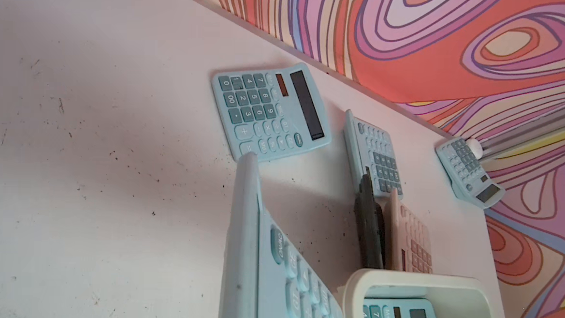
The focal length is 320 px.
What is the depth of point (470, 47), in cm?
54.9
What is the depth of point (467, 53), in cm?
56.0
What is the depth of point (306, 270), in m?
0.155
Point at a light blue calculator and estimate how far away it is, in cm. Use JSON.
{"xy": [271, 108], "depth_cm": 43.2}
